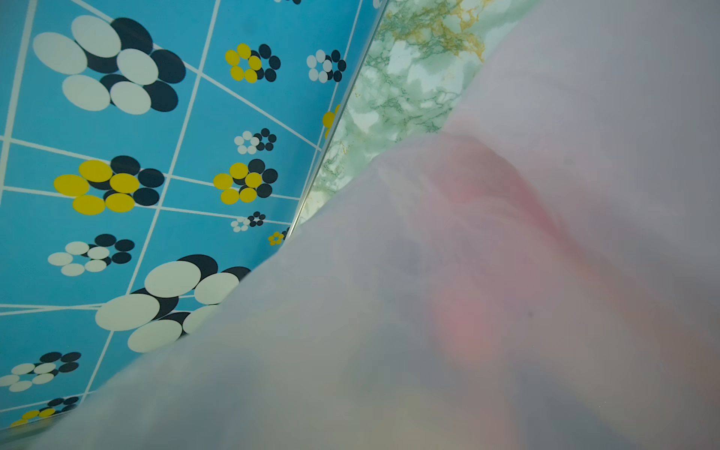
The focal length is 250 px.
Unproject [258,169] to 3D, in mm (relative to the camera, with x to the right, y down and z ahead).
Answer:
(-216, -82, 448)

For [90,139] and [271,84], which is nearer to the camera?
[90,139]

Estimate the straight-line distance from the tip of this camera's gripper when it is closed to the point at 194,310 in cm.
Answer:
57.3

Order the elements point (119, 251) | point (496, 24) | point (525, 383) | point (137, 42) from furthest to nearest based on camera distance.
point (119, 251)
point (137, 42)
point (496, 24)
point (525, 383)

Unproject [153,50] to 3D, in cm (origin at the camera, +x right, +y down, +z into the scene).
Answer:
(-27.4, -18.9, 30.2)

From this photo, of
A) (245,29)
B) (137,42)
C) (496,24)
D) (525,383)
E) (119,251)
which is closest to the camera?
(525,383)

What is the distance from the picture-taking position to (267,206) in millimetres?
495

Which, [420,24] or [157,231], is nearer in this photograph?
[420,24]

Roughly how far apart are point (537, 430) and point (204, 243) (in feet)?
1.717

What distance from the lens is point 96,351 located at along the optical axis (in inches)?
17.06

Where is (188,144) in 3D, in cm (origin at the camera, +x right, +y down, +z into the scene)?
(-28.2, -10.2, 36.7)

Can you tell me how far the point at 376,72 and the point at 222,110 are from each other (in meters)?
0.235

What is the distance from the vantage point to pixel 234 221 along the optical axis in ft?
1.532

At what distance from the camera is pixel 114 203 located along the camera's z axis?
0.349m

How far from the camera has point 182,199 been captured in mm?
397

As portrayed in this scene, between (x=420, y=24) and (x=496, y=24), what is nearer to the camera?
(x=496, y=24)

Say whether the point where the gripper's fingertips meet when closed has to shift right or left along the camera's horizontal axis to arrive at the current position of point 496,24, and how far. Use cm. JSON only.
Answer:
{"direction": "right", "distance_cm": 11.8}

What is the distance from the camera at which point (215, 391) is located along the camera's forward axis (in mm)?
72

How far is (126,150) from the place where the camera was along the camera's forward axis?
1.082ft

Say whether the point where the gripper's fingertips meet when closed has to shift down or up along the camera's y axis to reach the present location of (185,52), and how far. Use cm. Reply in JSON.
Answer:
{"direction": "up", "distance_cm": 24.9}

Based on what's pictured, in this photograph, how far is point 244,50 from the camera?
355mm

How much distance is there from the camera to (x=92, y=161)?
1.037ft

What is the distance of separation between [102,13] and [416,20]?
0.349 m

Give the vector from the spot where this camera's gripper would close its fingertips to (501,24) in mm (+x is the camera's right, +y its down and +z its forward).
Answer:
(121, -231, 155)

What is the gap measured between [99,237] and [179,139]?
174 millimetres

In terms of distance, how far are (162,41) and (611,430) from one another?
20.38 inches

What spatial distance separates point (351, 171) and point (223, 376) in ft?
1.031
